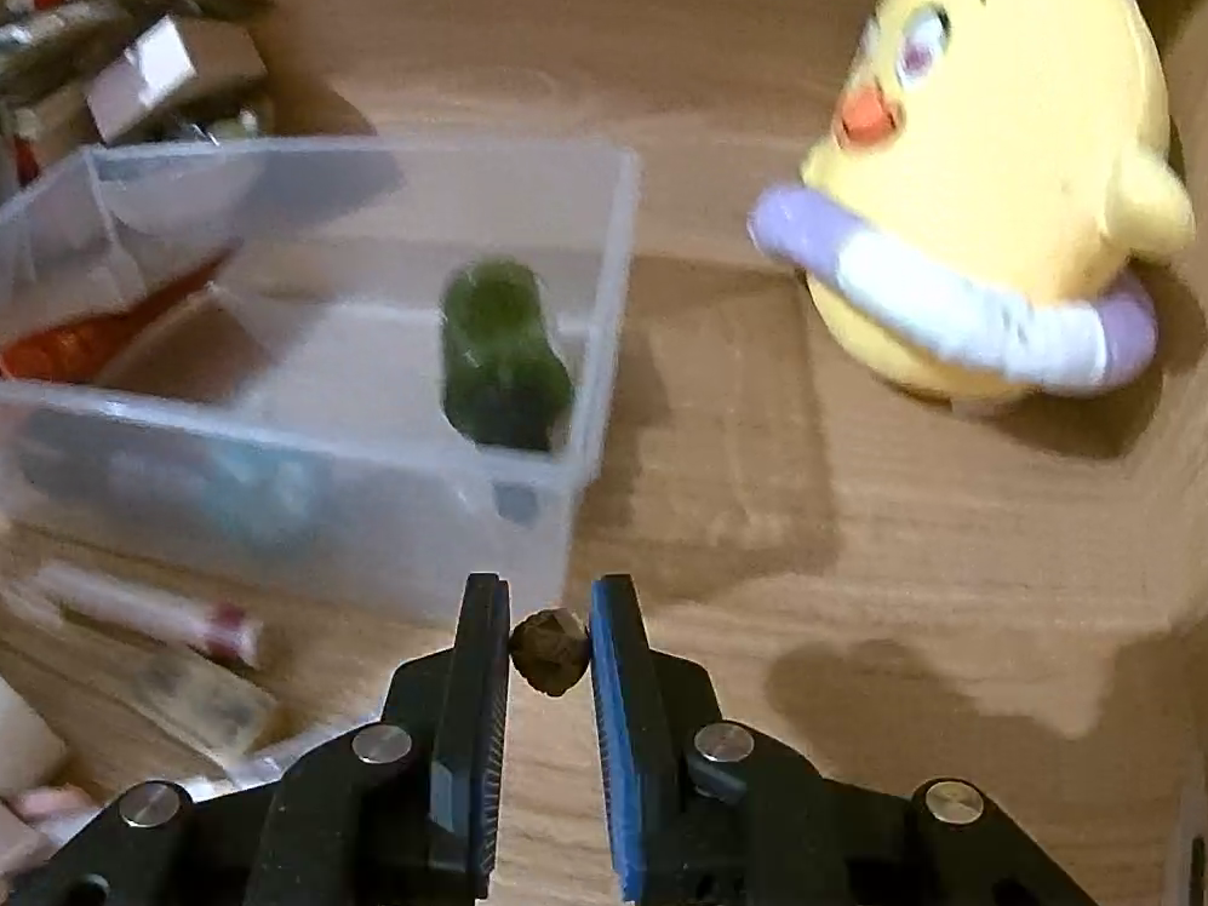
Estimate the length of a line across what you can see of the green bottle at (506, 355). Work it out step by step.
Real span ≈ 3.8 cm
Edge pixels: (443, 357), (559, 355)
Span in pixels = √((559 − 443)² + (357 − 355)²) = 116 px
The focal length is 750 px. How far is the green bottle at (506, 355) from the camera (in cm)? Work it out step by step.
Distance = focal length × real span ÷ span in pixels = 750 × 3.8 ÷ 116 = 24.6 cm
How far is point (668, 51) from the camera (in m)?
0.330
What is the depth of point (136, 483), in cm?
18.6
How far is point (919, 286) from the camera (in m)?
0.194
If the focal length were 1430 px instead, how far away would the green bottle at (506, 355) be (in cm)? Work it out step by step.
Distance = focal length × real span ÷ span in pixels = 1430 × 3.8 ÷ 116 = 46.8 cm
